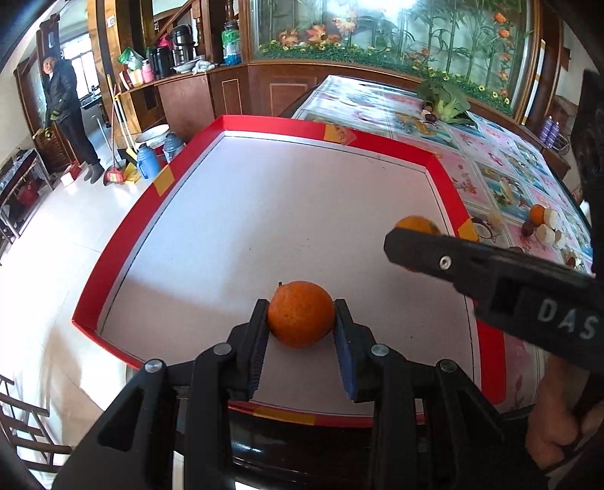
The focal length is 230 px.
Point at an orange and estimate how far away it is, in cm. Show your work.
Position in the image: (301, 317)
Edge pixels: (267, 314), (335, 314)
Size in the image = 335 - 267 = 68 px
Actual size ≈ 3.2 cm
Depth = focal length · actual size / size in the image = 230 · 3.2 / 68 = 10.8 cm
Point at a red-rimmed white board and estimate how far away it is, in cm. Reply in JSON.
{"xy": [263, 201], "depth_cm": 18.3}
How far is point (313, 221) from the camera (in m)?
0.174
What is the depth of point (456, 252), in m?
0.073
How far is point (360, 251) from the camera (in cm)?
16.0
